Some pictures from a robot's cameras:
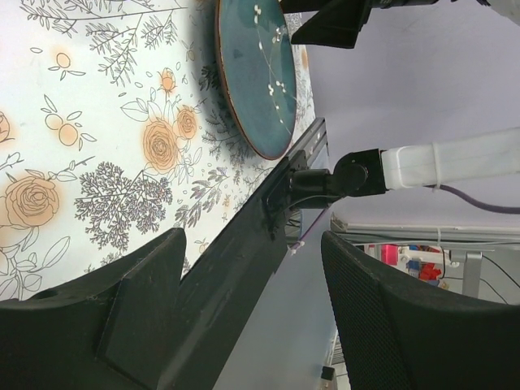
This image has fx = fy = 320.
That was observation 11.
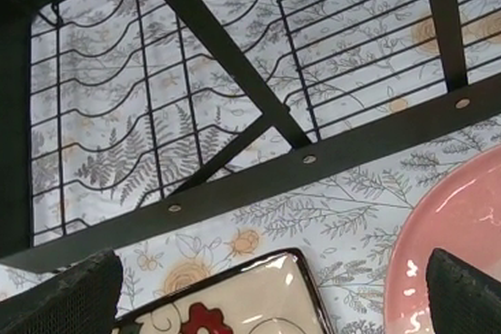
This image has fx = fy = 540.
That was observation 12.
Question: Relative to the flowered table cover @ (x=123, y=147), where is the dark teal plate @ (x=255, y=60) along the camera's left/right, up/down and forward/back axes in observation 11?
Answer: right by 0.091 metres, up by 0.135 metres, forward by 0.174 metres

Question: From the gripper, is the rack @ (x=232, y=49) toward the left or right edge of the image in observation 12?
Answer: left

